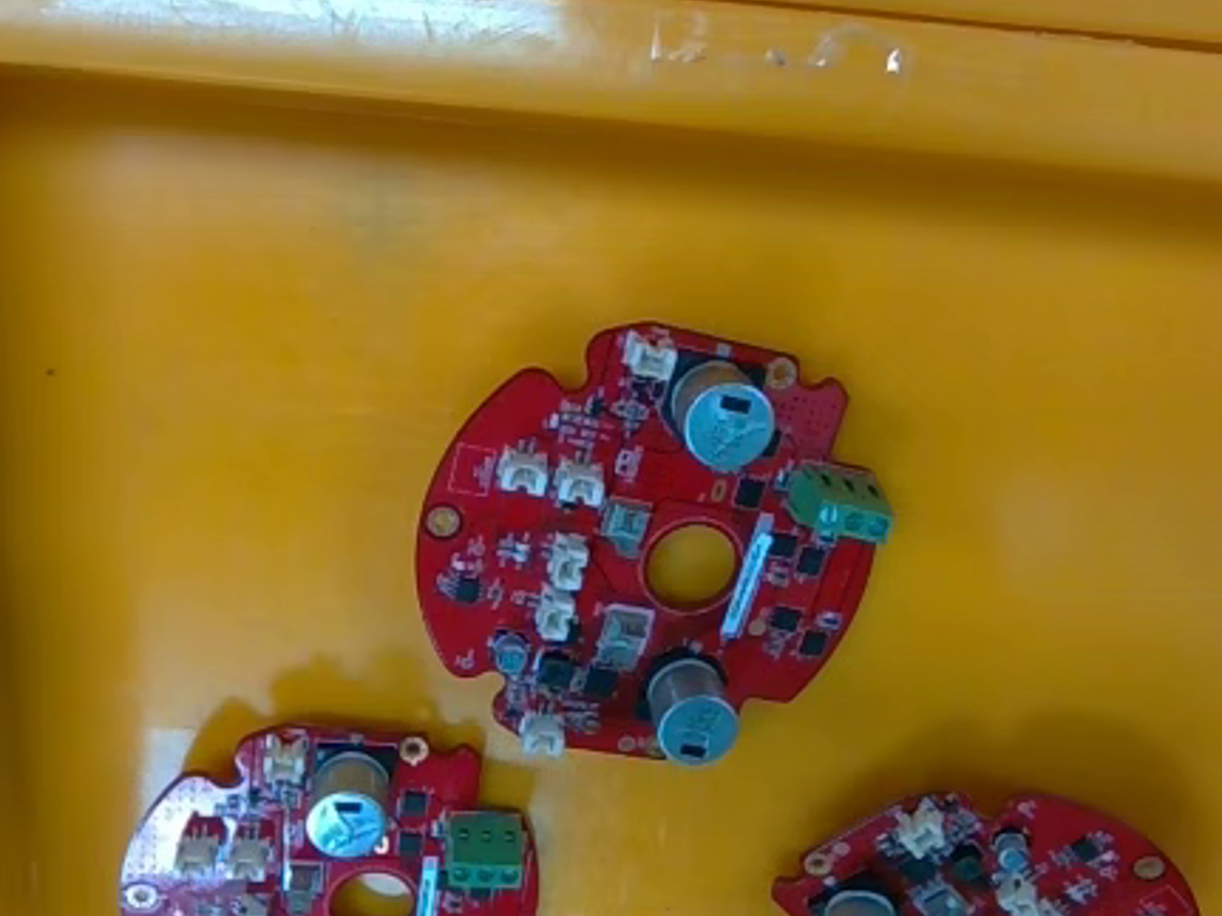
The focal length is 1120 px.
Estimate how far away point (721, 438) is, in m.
0.195
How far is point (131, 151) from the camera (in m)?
0.206
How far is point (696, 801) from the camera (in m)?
0.249
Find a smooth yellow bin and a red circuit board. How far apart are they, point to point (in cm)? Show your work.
Smooth yellow bin: pixel (979, 24), depth ≈ 13.8 cm
Red circuit board: pixel (256, 880), depth ≈ 24.1 cm
Gap across the image ≈ 18.9 cm
Depth gap = 24.1 - 13.8 = 10.3 cm
Total distance = √(gap across the image² + depth gap²) = √(18.9² + 10.3²) = 21.5 cm
